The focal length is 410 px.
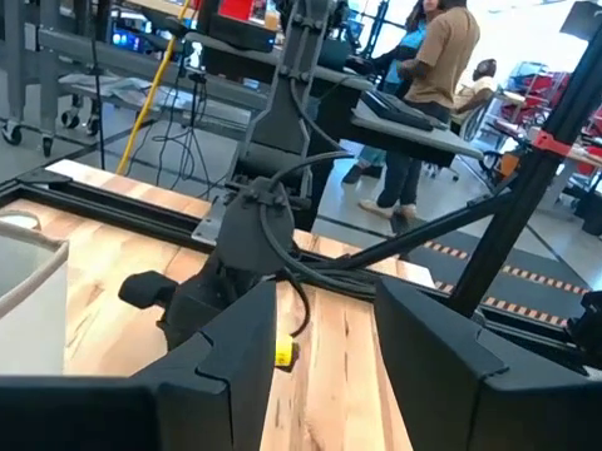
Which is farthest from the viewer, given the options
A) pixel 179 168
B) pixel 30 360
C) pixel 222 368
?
pixel 179 168

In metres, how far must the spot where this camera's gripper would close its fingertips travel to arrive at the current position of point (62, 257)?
0.19

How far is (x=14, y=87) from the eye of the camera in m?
2.25

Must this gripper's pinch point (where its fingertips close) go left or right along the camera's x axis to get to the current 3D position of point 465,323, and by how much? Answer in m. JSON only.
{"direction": "right", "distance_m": 0.024}

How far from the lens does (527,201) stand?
1.899 ft

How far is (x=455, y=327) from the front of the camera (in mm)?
76

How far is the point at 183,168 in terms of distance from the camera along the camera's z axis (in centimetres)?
262.6

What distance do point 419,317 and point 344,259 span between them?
1.972ft

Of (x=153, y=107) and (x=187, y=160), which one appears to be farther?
(x=187, y=160)

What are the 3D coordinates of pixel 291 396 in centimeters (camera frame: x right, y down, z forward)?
(-1.1, 19.3, 45.5)

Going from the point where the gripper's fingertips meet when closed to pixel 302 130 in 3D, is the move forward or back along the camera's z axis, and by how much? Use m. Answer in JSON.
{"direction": "forward", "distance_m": 0.304}

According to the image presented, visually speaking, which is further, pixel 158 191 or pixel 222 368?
pixel 158 191

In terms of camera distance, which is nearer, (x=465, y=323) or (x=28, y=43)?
(x=465, y=323)

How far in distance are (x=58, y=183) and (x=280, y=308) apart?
0.43 m

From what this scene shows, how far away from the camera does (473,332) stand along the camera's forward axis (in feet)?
0.24

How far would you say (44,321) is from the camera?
0.758 feet

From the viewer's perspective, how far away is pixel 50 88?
225.3cm

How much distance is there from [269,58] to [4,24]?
233.5 cm

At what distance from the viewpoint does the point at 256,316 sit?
82 millimetres

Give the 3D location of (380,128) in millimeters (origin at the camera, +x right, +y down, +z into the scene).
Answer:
(197, -241, 1017)

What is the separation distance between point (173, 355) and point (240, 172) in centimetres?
34.5

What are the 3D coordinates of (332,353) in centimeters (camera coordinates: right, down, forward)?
(4.2, 17.1, 54.0)

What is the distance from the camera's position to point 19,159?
7.110 ft

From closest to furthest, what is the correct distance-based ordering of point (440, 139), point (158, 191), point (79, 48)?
point (158, 191), point (440, 139), point (79, 48)

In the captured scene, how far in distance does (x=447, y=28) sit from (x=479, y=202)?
77.77 inches

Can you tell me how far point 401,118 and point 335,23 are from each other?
0.65 metres

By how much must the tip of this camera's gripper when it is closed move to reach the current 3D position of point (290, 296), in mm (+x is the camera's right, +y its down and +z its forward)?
(-24, 89, 518)
